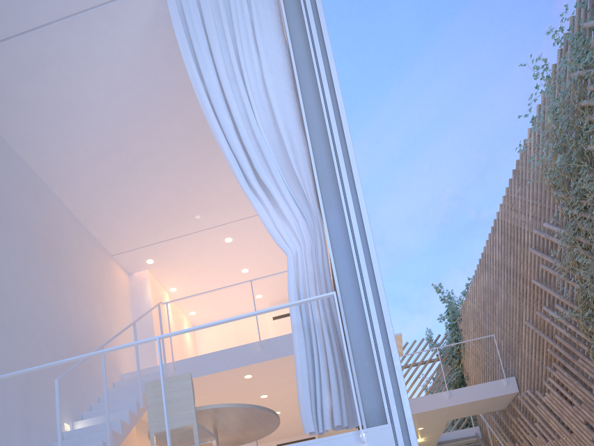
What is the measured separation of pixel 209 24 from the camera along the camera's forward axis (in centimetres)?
303

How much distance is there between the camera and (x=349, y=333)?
6.68 feet

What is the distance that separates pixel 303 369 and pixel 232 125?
1.14 meters

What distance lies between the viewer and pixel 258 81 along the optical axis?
112 inches

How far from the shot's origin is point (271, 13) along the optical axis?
3.00 meters

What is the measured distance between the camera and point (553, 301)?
4.73 meters

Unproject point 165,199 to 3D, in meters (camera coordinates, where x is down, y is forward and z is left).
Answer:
(-0.14, 4.38, 0.92)

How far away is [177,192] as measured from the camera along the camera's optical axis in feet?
14.3

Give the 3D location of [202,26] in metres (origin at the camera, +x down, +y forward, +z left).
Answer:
(-0.80, 3.07, 0.42)

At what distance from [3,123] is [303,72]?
76.4 inches

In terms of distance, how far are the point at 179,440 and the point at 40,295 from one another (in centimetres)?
173

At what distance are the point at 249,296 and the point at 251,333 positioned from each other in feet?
1.22

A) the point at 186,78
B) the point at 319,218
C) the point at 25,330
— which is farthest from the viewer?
the point at 186,78

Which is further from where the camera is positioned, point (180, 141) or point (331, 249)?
point (180, 141)

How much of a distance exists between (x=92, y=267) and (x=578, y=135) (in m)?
3.38

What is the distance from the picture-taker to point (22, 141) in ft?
12.5

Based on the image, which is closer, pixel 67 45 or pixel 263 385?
pixel 67 45

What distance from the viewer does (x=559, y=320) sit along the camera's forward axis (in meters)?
4.45

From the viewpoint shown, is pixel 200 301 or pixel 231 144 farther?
pixel 200 301

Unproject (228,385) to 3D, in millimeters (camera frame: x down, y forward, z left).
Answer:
(1150, 4225, 521)

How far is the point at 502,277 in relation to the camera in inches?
230

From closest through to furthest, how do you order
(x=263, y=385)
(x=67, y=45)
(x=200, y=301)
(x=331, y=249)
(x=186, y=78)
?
(x=331, y=249), (x=67, y=45), (x=186, y=78), (x=263, y=385), (x=200, y=301)

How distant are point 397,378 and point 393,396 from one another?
0.06m
